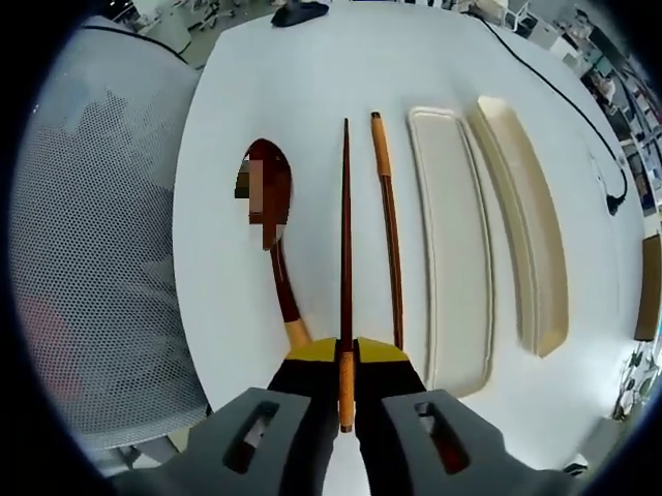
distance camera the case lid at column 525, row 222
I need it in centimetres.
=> Close to 12.8 centimetres.
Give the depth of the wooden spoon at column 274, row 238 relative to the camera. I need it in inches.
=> Close to 5.6 inches.
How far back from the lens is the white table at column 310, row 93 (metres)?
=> I'd estimate 0.175 metres.
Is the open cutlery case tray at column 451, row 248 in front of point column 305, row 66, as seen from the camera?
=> yes
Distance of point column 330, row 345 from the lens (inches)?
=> 3.8 inches from the camera.
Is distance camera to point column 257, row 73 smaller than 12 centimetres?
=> no
